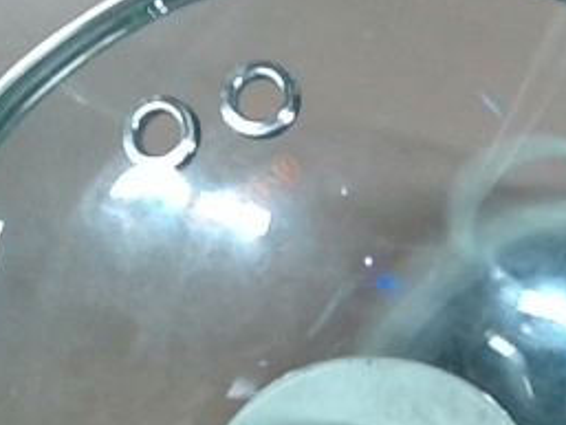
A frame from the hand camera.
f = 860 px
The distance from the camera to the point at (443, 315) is 19cm.
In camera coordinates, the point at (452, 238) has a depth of 19cm.
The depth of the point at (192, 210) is 20cm.
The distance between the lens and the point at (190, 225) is 21cm.
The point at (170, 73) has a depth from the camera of 20cm.
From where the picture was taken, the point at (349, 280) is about 20cm away.
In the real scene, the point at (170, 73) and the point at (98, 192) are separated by 3cm, point to point.
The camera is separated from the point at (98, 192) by 21cm.
